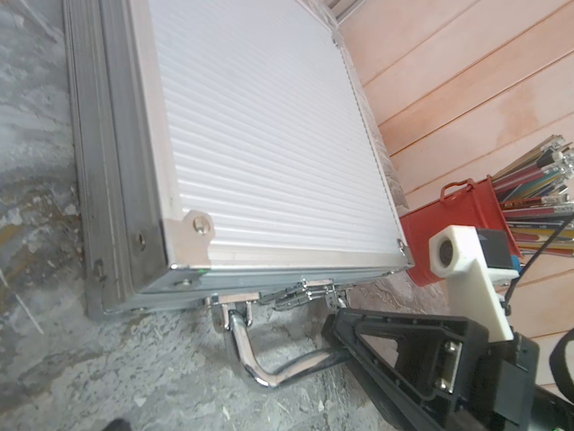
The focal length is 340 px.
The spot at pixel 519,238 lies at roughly 13.5 inches from the camera.
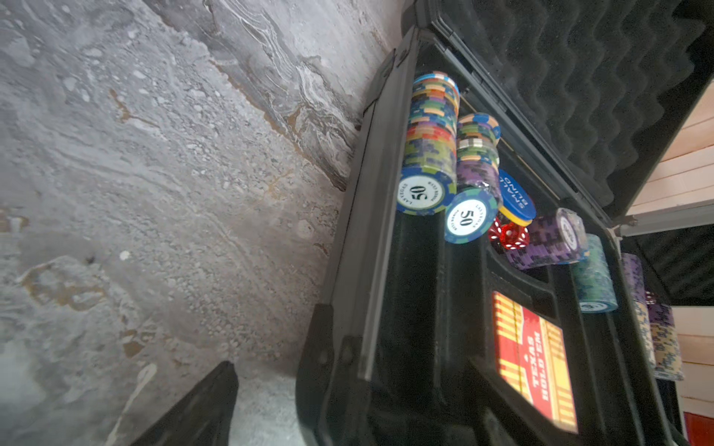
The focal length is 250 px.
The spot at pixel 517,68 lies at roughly 8.1 inches from the camera.
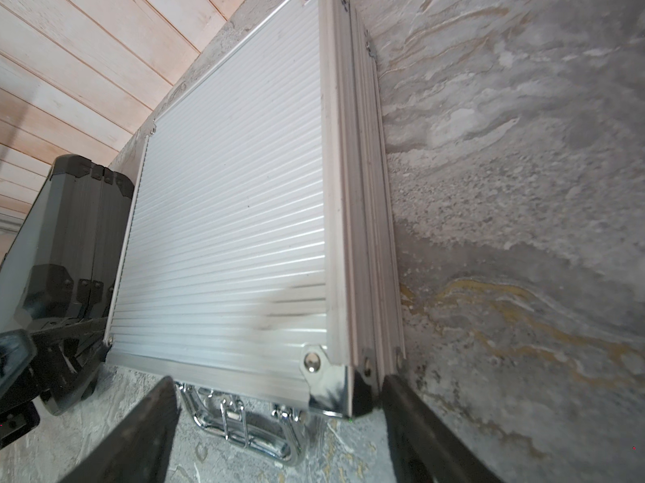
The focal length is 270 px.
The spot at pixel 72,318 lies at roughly 9.9 inches from the camera.
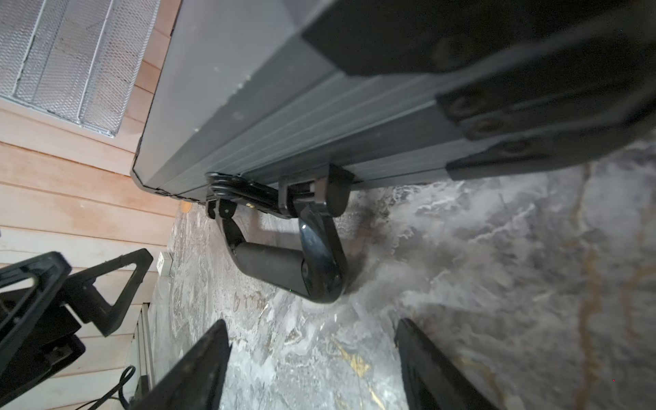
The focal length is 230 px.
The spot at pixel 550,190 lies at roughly 3.0 inches from the camera.
